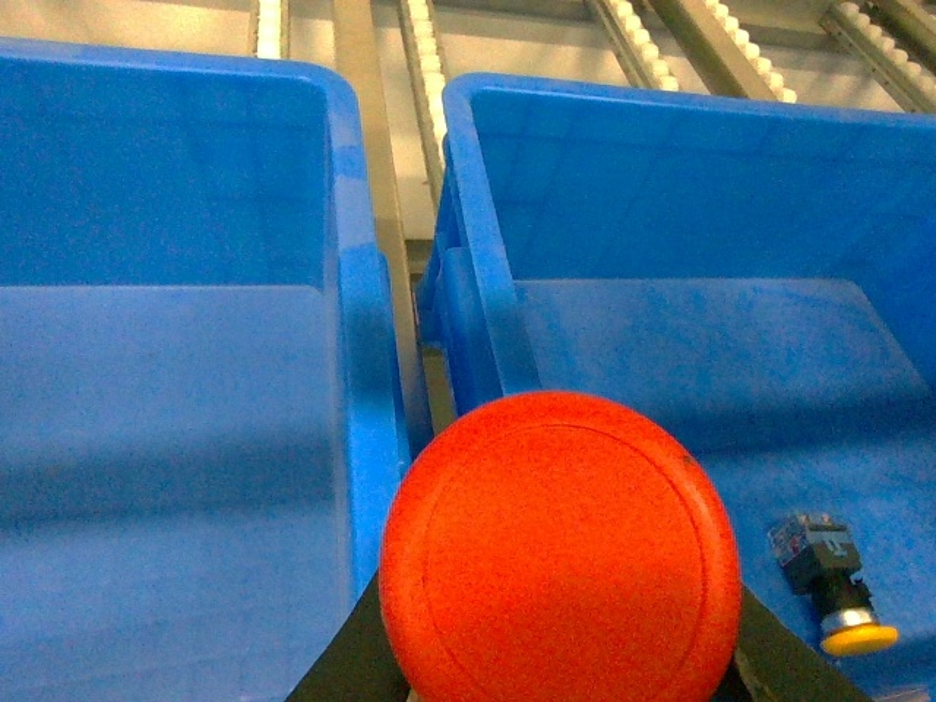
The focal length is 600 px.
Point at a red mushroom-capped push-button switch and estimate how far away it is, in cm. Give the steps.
Location: (555, 549)
Endpoints: (382, 546), (736, 546)
Apparent span = 736 - 382 = 354 px
Physical span: about 3.7 cm
Depth = focal length * physical span / apparent span = 600 * 3.7 / 354 = 6.3 cm
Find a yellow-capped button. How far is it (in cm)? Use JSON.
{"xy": [837, 584], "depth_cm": 34.2}
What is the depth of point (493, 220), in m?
0.26
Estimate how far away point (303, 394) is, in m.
0.36
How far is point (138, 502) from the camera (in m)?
0.32
